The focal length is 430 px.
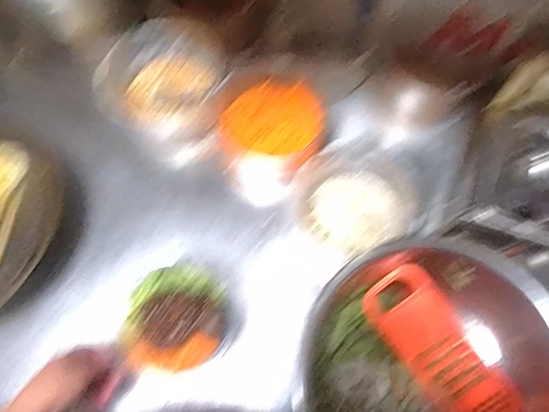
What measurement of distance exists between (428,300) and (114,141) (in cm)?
54.1

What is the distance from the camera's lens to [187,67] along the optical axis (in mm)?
747

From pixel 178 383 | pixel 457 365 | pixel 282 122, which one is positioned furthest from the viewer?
pixel 282 122

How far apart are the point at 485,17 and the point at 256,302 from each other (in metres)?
0.593

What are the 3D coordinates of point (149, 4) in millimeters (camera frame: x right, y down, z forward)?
(-207, -338, 744)

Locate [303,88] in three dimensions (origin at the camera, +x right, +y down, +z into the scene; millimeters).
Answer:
(48, -187, 681)

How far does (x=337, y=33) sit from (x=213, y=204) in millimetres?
377

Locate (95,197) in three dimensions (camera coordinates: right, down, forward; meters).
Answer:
(-0.276, -0.012, 0.694)

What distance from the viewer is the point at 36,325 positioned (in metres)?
0.644

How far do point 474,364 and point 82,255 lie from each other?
58.0 centimetres

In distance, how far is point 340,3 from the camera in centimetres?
72.4

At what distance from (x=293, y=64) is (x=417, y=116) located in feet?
0.731

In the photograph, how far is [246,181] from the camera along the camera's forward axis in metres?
0.689

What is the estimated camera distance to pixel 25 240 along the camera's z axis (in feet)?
1.925

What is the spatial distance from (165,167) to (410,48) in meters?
0.475

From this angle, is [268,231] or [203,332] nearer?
[203,332]

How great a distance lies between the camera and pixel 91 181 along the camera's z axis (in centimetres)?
70.1

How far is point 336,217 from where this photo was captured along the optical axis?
663 millimetres

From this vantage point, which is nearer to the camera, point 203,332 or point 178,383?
point 203,332

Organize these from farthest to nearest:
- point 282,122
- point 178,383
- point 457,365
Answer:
point 282,122 → point 178,383 → point 457,365

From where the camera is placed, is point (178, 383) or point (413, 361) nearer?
point (413, 361)

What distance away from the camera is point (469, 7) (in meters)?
0.684

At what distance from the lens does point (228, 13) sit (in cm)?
72.1
